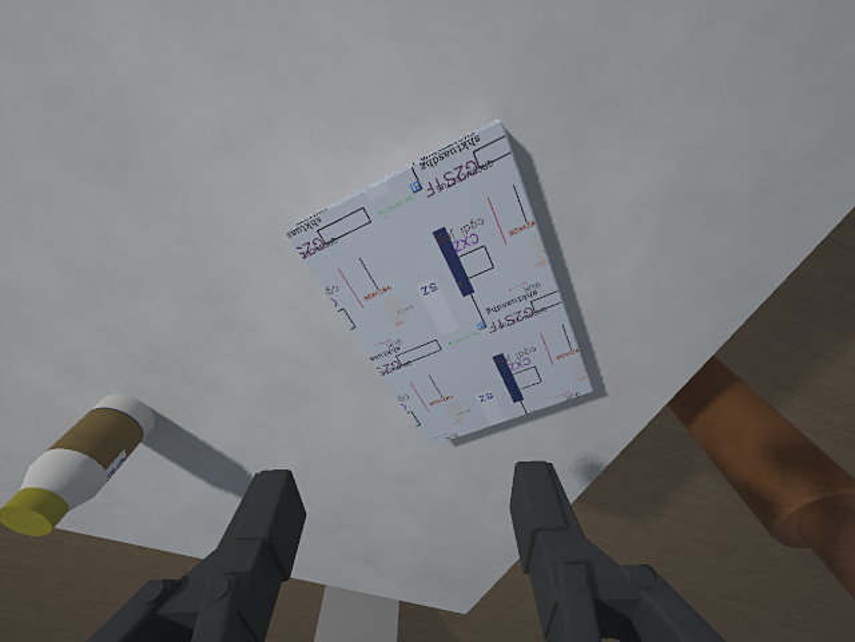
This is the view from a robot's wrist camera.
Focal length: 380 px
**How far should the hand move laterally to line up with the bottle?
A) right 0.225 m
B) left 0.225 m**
B

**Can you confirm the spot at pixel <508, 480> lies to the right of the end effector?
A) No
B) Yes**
B

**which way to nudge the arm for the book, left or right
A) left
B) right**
B

